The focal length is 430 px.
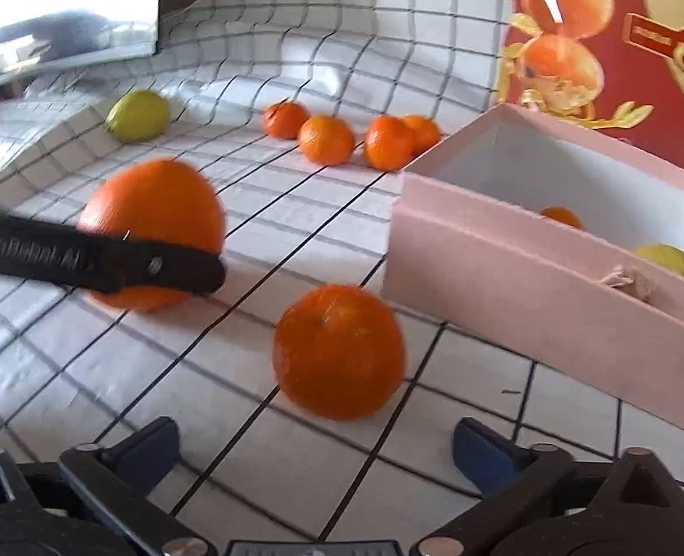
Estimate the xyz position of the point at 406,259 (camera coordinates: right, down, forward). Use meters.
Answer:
(0.030, -0.009, 0.200)

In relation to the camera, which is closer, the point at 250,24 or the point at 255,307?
the point at 255,307

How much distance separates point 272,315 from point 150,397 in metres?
0.069

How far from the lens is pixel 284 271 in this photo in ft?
0.768

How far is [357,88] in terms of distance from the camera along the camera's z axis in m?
0.416

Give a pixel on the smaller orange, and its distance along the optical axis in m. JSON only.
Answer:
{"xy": [338, 351], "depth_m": 0.137}

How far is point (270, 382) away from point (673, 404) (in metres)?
0.182

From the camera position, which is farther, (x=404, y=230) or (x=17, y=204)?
(x=17, y=204)

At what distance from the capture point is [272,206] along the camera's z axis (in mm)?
293

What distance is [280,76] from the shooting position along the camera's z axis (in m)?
0.453

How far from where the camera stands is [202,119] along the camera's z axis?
1.529ft

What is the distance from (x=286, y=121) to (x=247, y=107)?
9.1 cm

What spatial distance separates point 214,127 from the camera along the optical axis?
0.449m

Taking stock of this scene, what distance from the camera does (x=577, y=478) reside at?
0.074 meters

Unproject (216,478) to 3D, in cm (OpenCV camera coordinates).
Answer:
(-4.3, 6.9, 13.5)

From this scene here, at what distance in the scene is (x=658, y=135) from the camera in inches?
9.99

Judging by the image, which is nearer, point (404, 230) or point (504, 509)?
point (504, 509)

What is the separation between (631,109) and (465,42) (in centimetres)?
20.3
